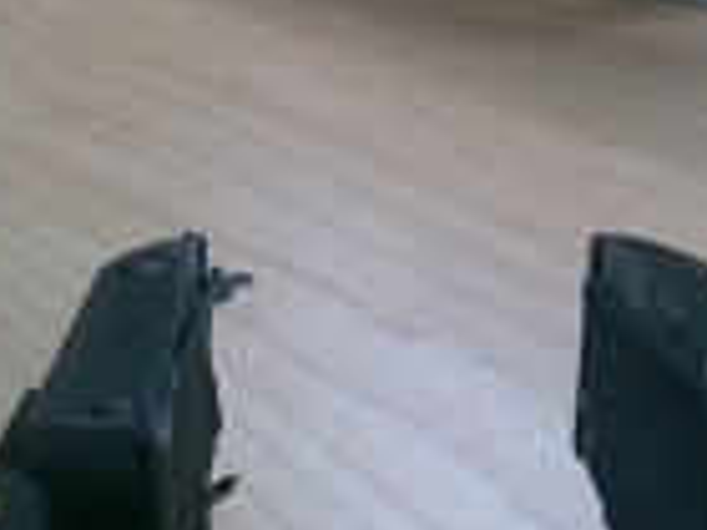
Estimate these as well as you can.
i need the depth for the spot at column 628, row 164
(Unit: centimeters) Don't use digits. twenty-two centimetres
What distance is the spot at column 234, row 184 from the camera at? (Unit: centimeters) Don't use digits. twenty-four centimetres
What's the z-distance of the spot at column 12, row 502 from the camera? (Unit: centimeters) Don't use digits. seven centimetres
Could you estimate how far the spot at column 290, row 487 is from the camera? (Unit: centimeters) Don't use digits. twenty centimetres
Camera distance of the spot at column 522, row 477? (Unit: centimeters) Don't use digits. nineteen centimetres
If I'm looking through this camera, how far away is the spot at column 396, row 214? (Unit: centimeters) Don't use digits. twenty-three centimetres
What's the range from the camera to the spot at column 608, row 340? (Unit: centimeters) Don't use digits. ten centimetres
